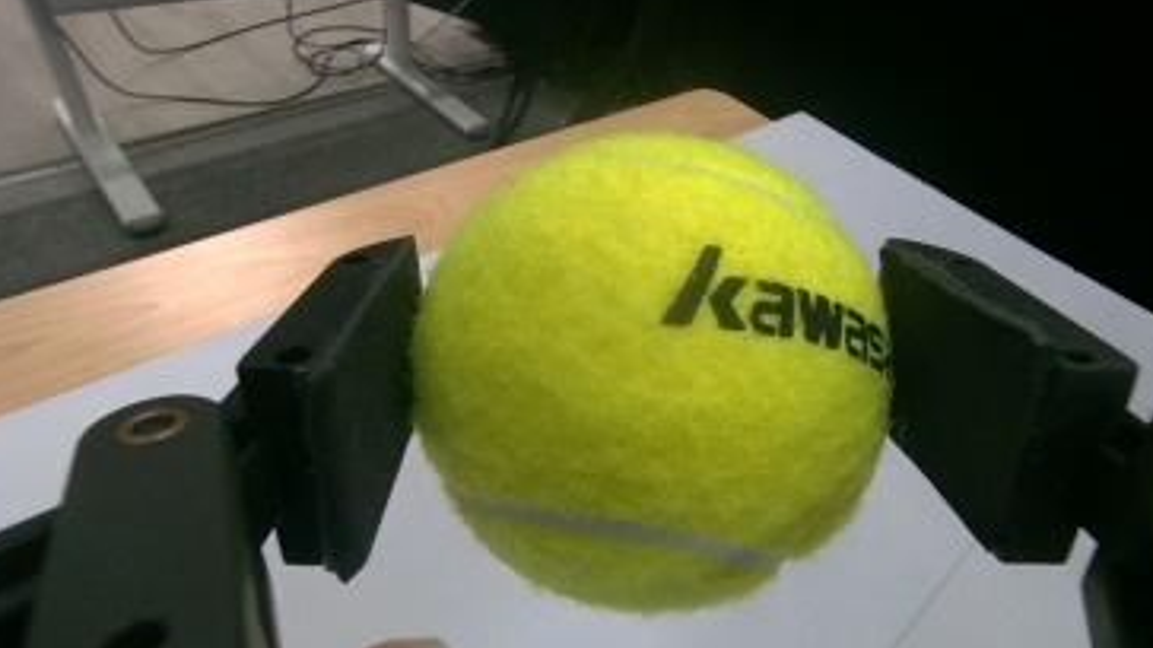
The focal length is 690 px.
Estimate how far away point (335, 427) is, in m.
0.073
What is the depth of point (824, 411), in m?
0.069
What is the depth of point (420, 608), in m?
0.252
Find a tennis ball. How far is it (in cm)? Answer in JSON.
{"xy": [652, 376], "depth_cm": 6.4}
